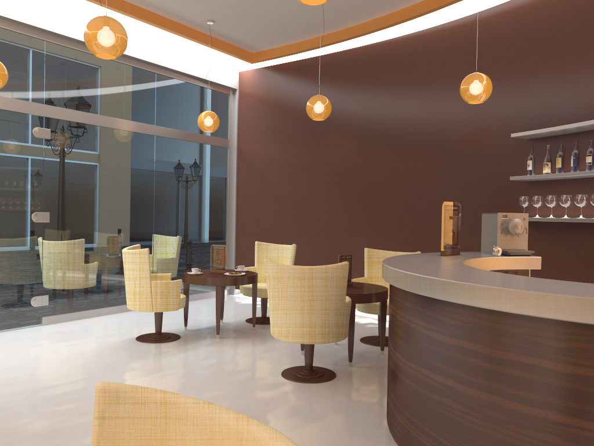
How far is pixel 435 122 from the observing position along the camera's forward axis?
647 centimetres

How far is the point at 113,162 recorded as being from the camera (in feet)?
22.7

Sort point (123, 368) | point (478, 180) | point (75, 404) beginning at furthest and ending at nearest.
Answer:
point (478, 180)
point (123, 368)
point (75, 404)

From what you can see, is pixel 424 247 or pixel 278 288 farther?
pixel 424 247

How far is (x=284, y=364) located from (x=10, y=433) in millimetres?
2297

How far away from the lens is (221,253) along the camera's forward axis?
6139 millimetres

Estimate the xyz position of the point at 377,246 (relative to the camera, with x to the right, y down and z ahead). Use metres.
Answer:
(1.11, 0.32, 7.11)

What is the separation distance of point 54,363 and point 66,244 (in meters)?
2.11

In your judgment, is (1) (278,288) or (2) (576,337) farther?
(1) (278,288)

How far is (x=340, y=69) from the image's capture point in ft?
24.7

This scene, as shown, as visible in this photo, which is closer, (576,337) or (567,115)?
(576,337)

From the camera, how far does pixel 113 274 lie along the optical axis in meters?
6.96

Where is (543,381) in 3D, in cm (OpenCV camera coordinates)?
(100, 64, 209)

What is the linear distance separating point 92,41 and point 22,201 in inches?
123

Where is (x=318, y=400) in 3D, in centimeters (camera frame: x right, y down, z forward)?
(16, 133, 387)

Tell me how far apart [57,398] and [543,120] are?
5.14 meters

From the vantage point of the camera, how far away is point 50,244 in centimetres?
623

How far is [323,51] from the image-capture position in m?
7.81

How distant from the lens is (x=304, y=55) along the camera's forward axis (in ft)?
26.3

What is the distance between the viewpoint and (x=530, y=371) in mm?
2127

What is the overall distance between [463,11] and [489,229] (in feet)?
10.8

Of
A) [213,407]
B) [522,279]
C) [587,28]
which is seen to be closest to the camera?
[213,407]

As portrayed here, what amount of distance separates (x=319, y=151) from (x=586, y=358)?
19.9 ft
